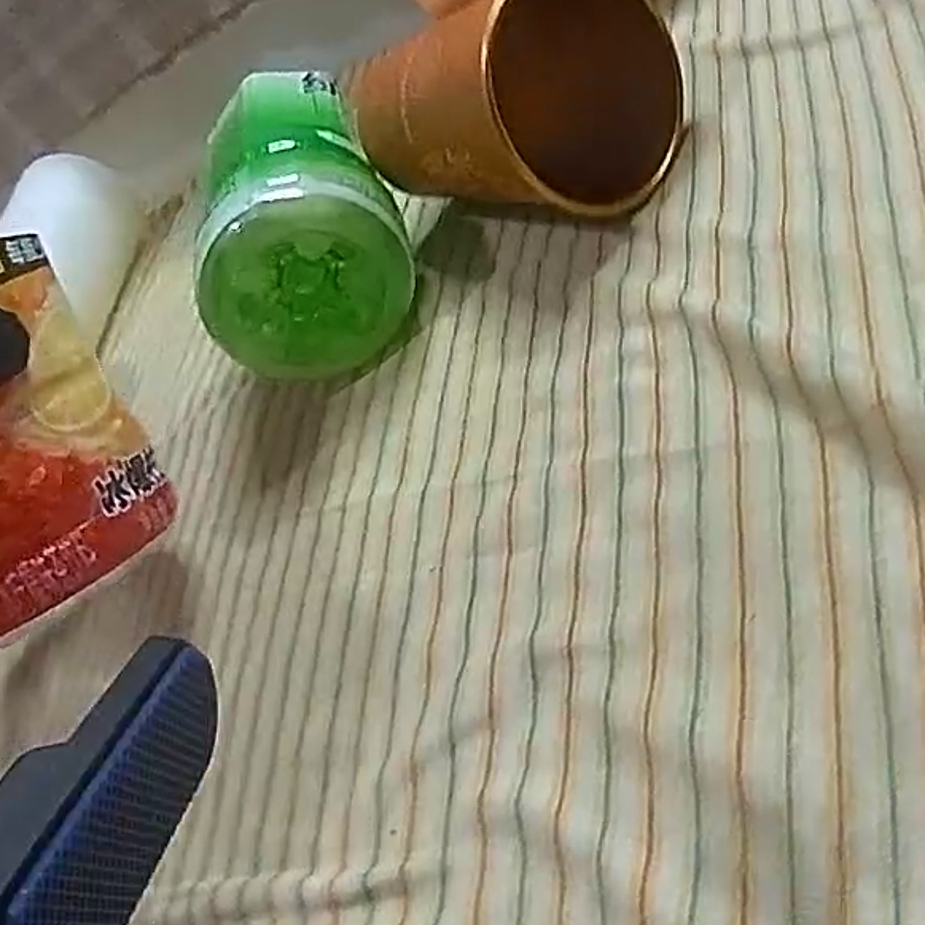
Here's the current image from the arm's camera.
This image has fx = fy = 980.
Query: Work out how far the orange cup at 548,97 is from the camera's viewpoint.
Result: 0.290 m
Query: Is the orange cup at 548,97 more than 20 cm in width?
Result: no
